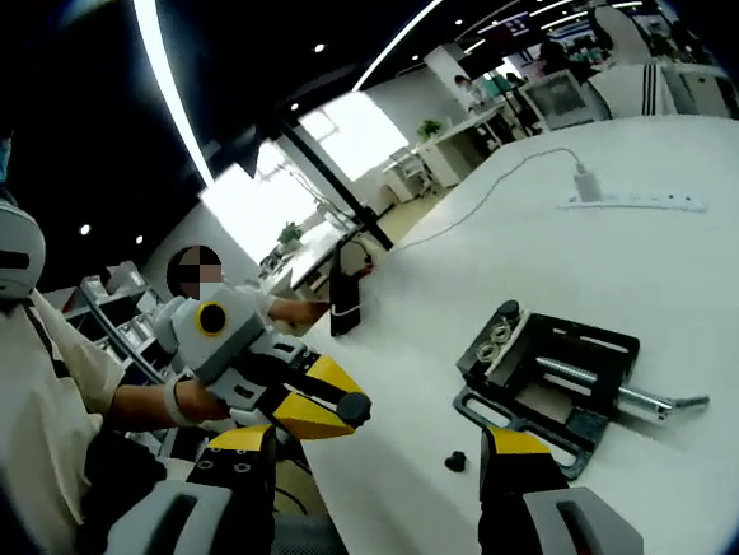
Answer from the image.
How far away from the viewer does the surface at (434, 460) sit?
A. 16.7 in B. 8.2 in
B. 8.2 in
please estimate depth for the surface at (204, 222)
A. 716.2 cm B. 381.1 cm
B. 381.1 cm
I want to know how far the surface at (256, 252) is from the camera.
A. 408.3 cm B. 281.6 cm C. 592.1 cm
A. 408.3 cm
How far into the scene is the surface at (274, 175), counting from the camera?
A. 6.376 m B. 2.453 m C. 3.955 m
C. 3.955 m
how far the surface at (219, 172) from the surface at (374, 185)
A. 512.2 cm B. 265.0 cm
B. 265.0 cm
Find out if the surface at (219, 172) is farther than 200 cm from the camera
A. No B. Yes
B. Yes
